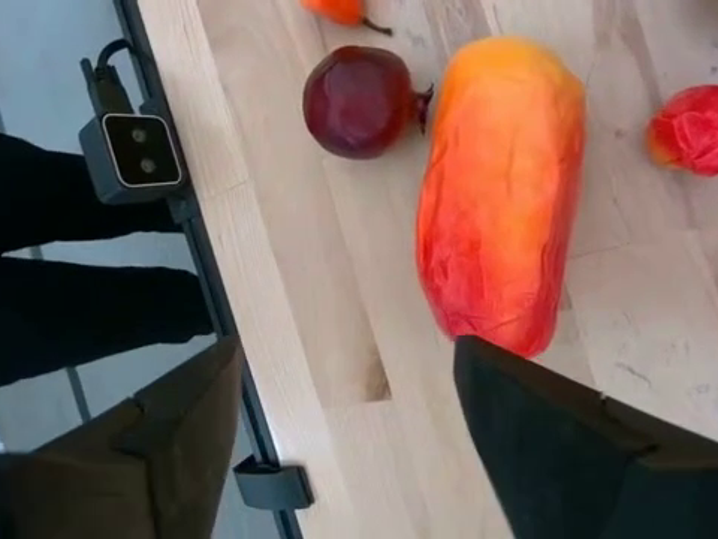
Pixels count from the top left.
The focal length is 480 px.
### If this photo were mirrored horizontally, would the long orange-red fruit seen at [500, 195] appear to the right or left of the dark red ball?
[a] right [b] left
[b] left

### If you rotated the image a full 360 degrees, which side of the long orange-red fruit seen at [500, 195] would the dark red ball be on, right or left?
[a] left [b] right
[a] left

